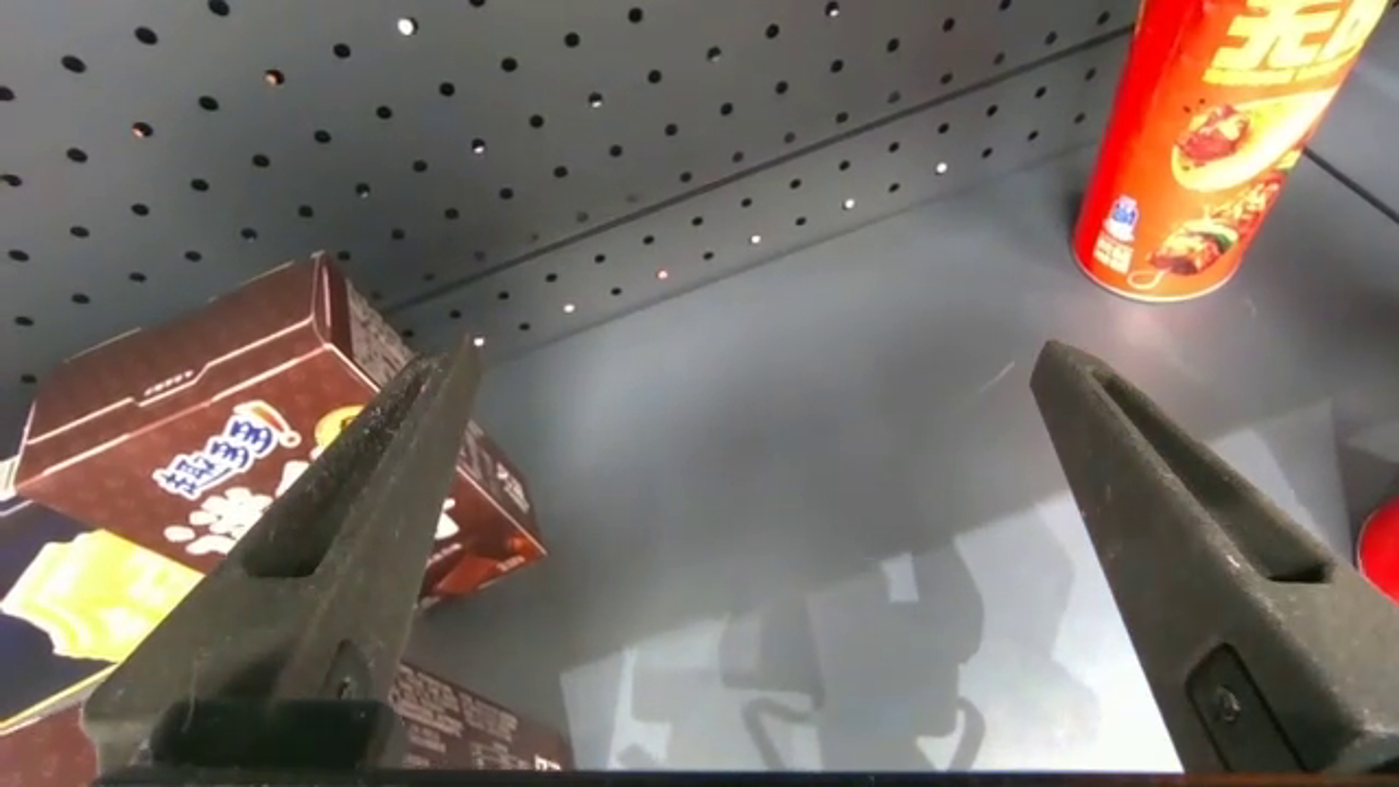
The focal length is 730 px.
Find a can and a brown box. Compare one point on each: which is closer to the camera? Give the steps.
Can: at (1240, 64), depth: about 22.5 cm
Brown box: at (186, 416), depth: about 18.3 cm
Compare the depths: 18.3 < 22.5
Closer to the camera: brown box
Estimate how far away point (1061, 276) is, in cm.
33.3
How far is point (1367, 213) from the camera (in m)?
0.323
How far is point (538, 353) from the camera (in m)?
0.370
